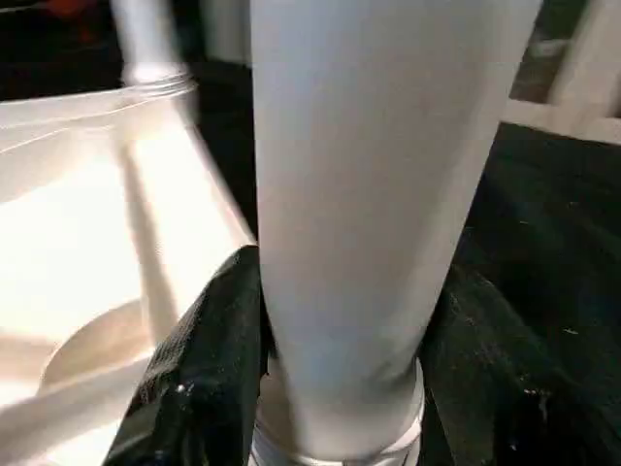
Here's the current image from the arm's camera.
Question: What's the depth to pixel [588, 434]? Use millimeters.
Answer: 47 mm

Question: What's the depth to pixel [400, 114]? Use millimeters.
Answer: 48 mm

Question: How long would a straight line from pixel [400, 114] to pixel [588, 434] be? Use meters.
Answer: 0.046 m

